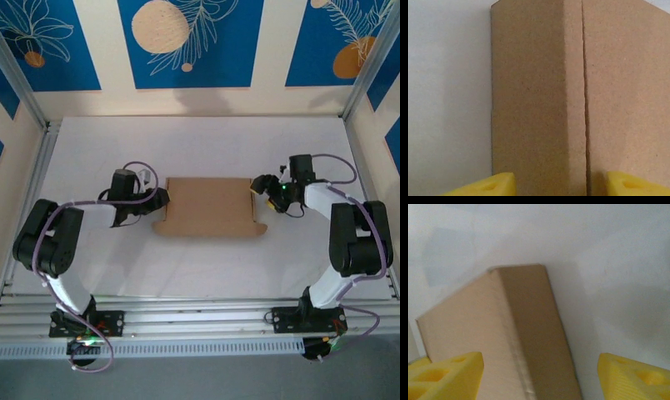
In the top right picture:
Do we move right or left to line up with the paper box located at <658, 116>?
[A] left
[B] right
[B] right

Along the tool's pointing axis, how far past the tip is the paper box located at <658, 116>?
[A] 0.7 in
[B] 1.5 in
[B] 1.5 in

